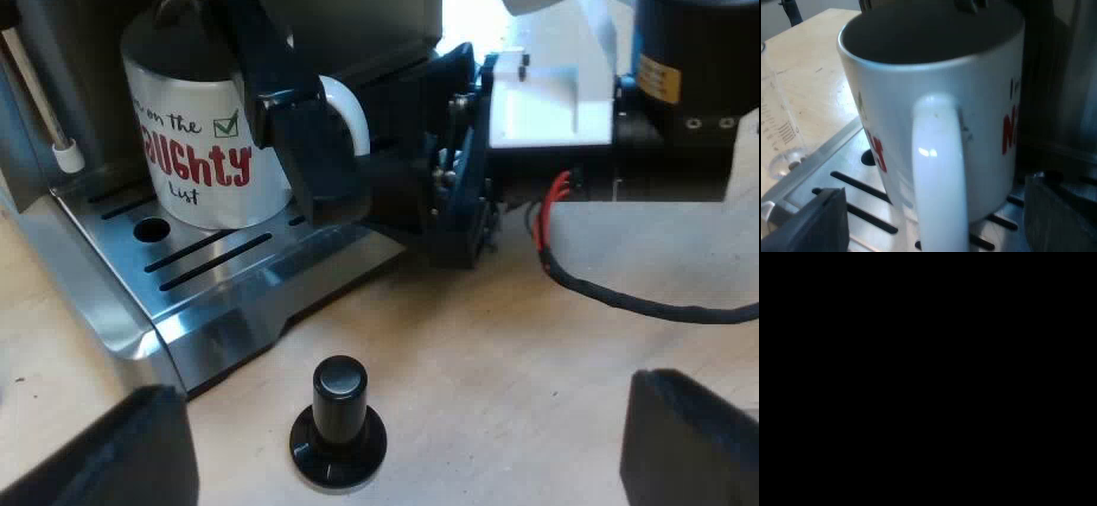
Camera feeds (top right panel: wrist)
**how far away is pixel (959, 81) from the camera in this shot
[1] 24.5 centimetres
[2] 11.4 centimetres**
[2] 11.4 centimetres

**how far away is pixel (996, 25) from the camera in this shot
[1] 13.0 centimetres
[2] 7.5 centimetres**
[1] 13.0 centimetres

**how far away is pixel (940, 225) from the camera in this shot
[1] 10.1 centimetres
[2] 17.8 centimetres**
[1] 10.1 centimetres

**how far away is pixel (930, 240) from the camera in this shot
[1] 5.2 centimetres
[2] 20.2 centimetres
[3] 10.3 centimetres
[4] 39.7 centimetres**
[3] 10.3 centimetres

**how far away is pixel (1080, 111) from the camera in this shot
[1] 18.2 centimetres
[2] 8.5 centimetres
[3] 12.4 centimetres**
[1] 18.2 centimetres

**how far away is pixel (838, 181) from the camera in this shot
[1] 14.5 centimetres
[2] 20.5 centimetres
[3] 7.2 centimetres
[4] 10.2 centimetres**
[2] 20.5 centimetres

